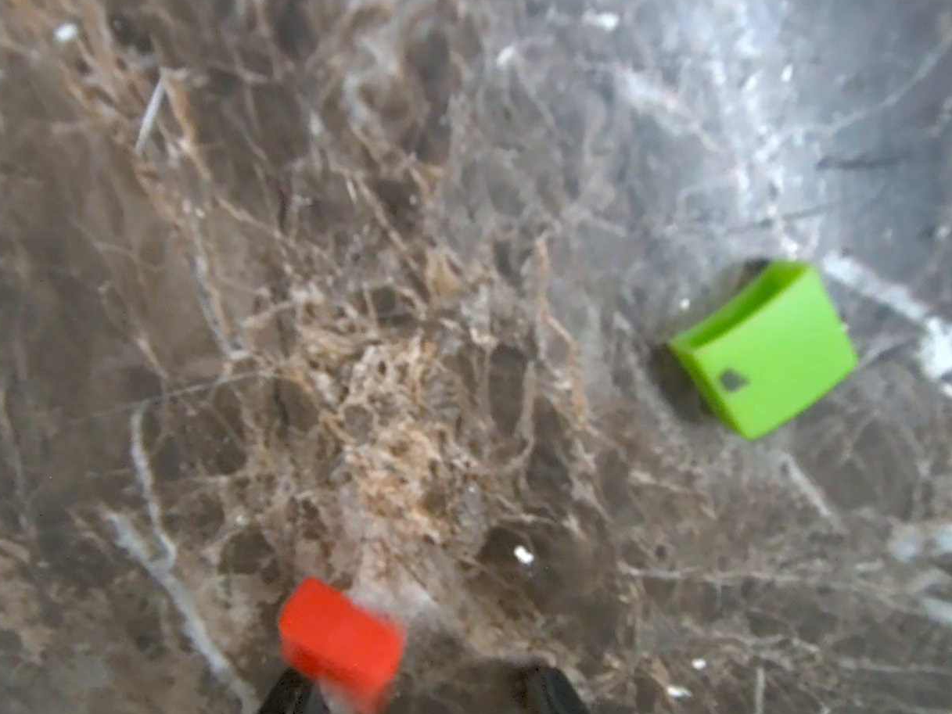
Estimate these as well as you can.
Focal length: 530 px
Which sideways nudge to the green cap located at (769, 353) is the risky one with the small red cap located at (342, 644) nearby, right or left from the camera's view?
Left
A speaker who always confuses left and right asks for 'the right one' of the small red cap located at (342, 644) and the green cap located at (769, 353) in this picture. Which do they actually want, the small red cap located at (342, 644) or the green cap located at (769, 353)?
The small red cap
